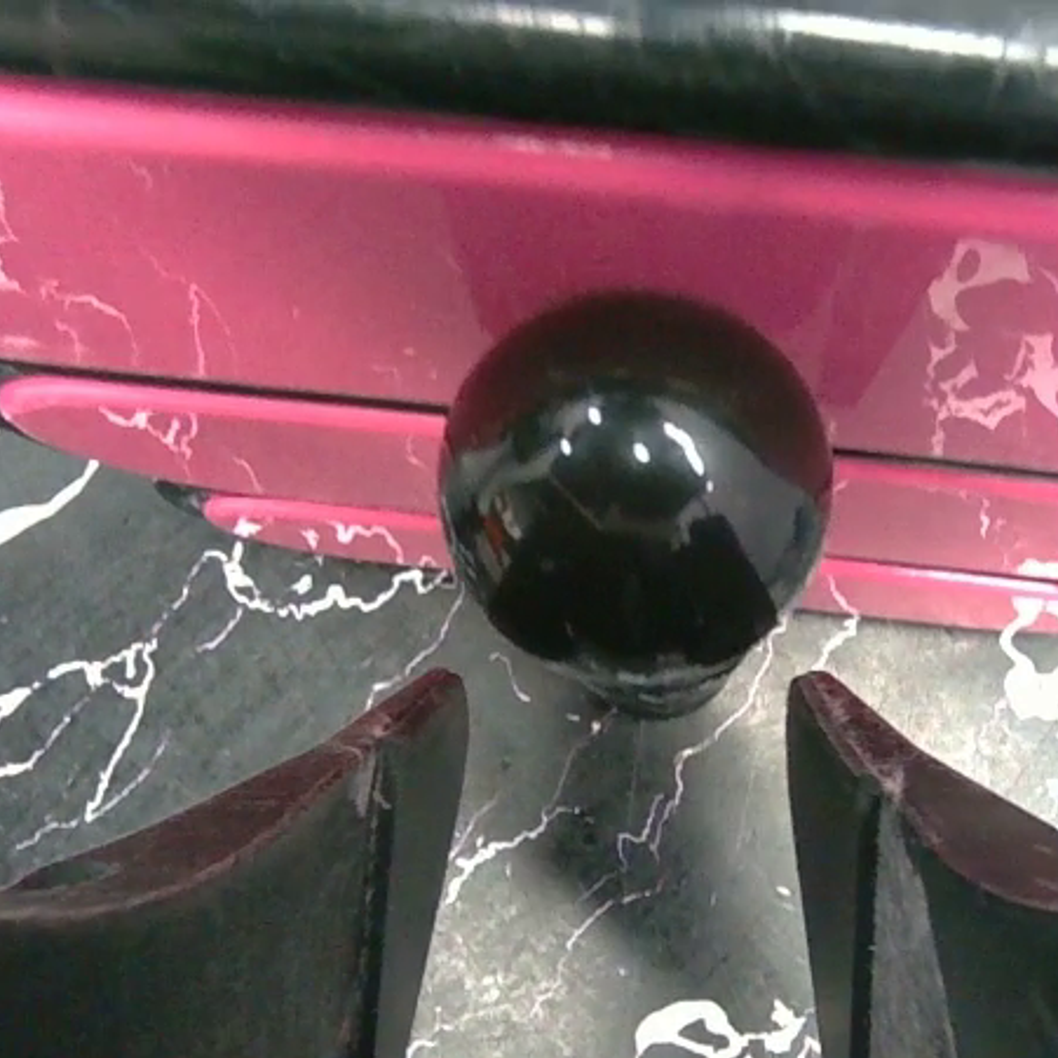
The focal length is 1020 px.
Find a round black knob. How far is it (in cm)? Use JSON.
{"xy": [632, 482], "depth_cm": 7.7}
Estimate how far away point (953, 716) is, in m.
0.228
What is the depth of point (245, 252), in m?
0.081
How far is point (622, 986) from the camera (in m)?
0.219
